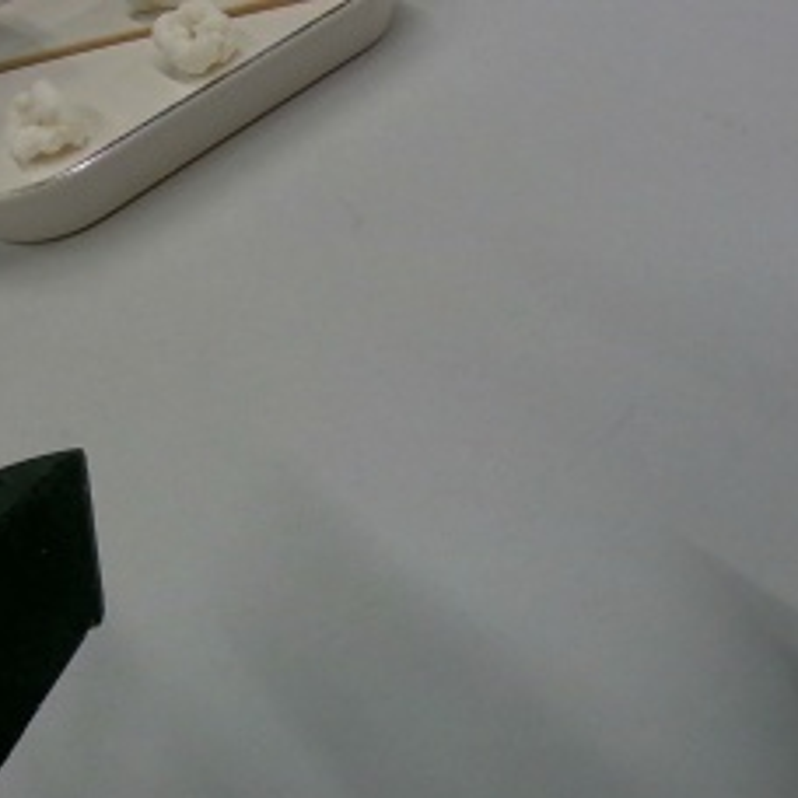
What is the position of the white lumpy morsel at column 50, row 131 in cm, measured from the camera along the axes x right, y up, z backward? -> (-8.8, 7.5, -19.6)
